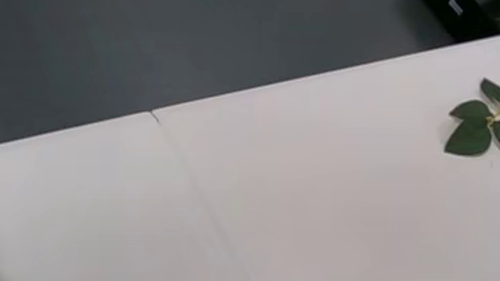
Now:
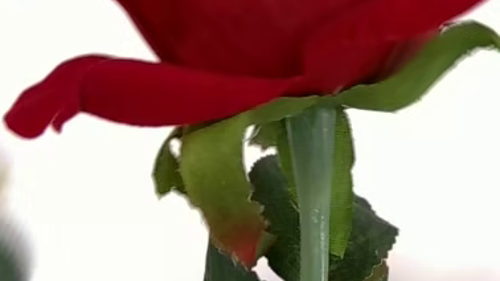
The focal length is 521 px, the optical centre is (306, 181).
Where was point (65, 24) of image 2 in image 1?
[39, 195]
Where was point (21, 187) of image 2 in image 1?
out of view
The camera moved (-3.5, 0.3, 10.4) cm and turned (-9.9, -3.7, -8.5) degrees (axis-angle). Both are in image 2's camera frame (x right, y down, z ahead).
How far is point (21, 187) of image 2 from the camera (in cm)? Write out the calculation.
In image 1: out of view, so can't triangulate
Depth by eye ~ 23.7 cm
